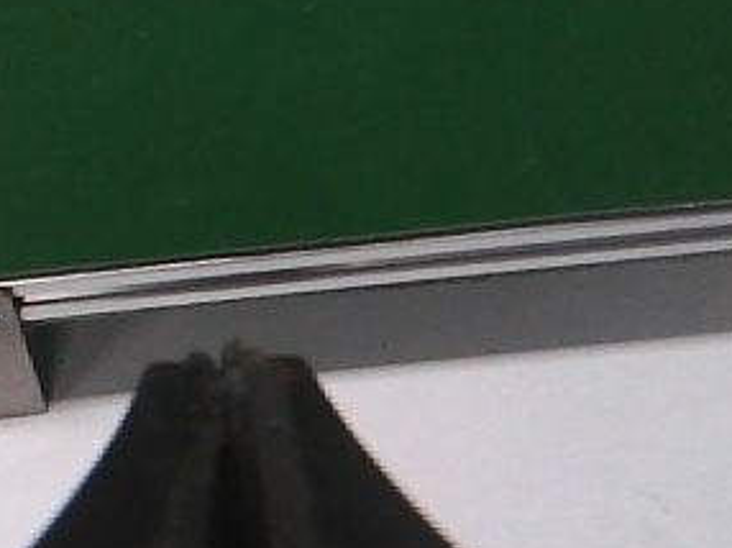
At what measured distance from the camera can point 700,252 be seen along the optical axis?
1.146 feet

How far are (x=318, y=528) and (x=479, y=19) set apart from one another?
0.965 feet

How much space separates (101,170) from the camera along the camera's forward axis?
1.081ft

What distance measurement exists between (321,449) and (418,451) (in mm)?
273

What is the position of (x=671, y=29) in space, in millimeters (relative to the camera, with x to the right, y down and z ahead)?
(86, -70, 366)

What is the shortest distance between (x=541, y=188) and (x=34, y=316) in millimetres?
136

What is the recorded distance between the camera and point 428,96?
0.35 m

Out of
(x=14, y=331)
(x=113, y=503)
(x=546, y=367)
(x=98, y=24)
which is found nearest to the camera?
(x=113, y=503)

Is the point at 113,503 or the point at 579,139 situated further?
the point at 579,139

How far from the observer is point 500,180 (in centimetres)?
33.4

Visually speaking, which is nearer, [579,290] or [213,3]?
[213,3]

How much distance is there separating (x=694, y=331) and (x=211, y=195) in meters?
0.16

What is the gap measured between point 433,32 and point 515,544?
0.470ft

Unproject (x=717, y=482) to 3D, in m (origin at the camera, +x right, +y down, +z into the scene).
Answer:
(0.096, 0.057, 0.371)

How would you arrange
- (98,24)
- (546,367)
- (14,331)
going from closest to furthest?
(14,331) < (98,24) < (546,367)

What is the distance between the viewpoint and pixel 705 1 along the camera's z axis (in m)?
0.37

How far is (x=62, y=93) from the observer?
34.2cm

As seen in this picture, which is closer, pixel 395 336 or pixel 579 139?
pixel 579 139

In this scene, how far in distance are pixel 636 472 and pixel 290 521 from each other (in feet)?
0.97

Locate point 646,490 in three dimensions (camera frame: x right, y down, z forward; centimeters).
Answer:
(7.6, 5.9, 36.8)

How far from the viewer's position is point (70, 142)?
333 mm

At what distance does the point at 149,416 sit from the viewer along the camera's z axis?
4.15 inches

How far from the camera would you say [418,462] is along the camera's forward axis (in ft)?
1.21
